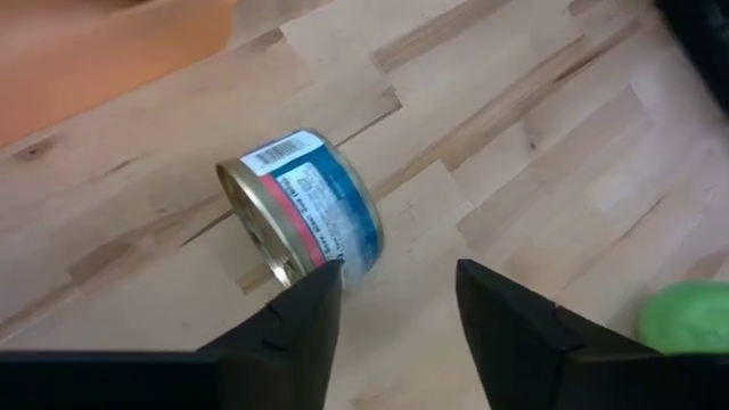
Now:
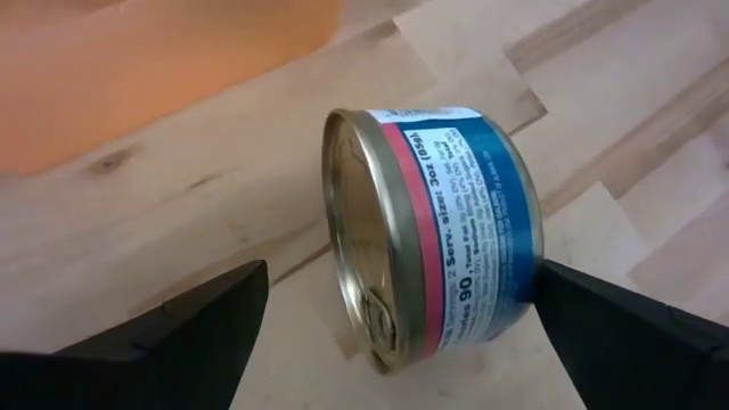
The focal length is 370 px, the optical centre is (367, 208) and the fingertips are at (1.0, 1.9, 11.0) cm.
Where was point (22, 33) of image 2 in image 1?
out of view
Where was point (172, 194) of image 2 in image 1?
[96, 175]
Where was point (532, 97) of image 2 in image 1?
[391, 94]
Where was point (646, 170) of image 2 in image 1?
[474, 150]
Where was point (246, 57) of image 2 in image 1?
[153, 60]
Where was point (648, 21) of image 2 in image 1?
[486, 31]
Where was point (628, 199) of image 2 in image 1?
[459, 172]
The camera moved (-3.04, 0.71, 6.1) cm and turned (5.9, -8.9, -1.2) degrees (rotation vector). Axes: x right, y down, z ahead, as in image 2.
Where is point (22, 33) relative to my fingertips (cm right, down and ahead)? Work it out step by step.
Same point in image 1: out of view, so can't triangulate
Depth by eye: about 16.7 cm
Right of the camera: about -15.8 cm
Down from the camera: about -8.0 cm
Offset = (right, down, depth) - fingertips = (-15.8, -8.0, 16.7) - (1.0, 1.9, 11.0) = (-16.8, -9.9, 5.7) cm
Between the fingers? no
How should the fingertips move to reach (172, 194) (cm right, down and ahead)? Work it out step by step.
Same point in image 1: (96, 175)
Lens distortion: small
Corrected for the turn = (96, 175) rotated by (-5.9, 8.9, 1.2) degrees = (177, 210)
Shift in y = 210 - 194 = 16 px
Pixels from centre = 210 - 208 = 2 px
Depth = (focal length * move down - pixels from centre * move ahead) / shift = (370 * 0.71 - 2 * 6.1) / 16 = (262.7 - 12.2) / 16 = 250.5 / 16 = 15.7 cm
Right of the camera = (x - centre x) * depth / focal length = (172 - 367) * 15.7 / 370 = -8.3 cm
Down from the camera = (y - centre y) * depth / focal length = (194 - 208) * 15.7 / 370 = -0.6 cm
Offset = (right, down, depth) - fingertips = (-8.3, -0.6, 15.7) - (1.0, 1.9, 11.0) = (-9.3, -2.5, 4.7) cm
Between the fingers? no
